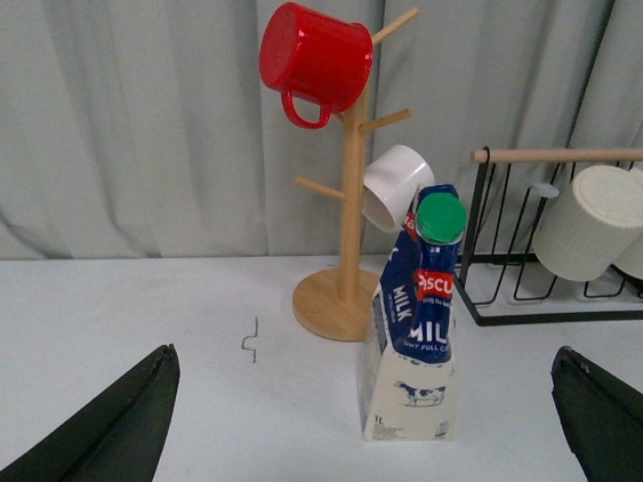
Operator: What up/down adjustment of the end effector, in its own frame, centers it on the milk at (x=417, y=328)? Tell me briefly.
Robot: Shift 12.0 cm down.
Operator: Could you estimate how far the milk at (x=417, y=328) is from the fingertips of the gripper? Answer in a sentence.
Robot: Distance from the claw tips to the milk at (x=417, y=328) is estimated at 20.3 cm.
